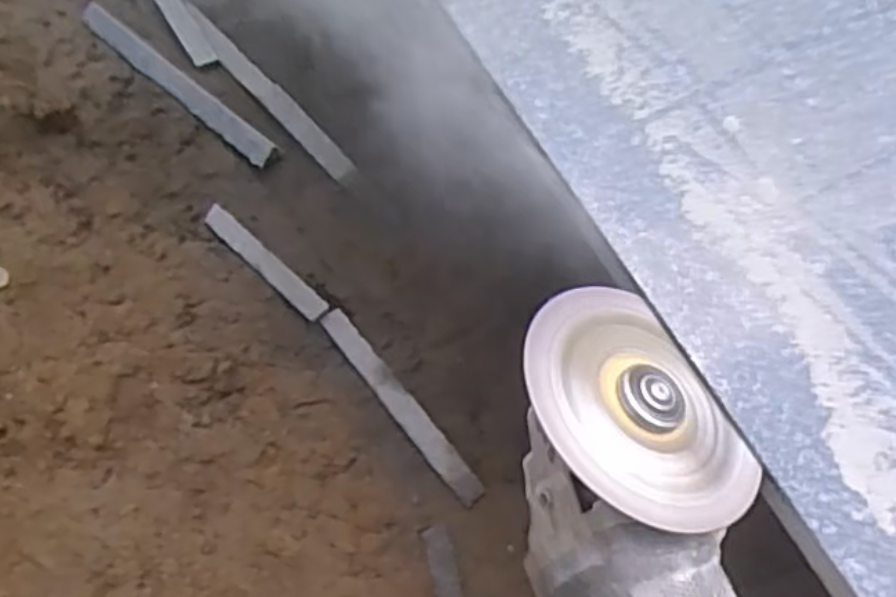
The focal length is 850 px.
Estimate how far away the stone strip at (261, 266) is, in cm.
61.9
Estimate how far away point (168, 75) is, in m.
0.657
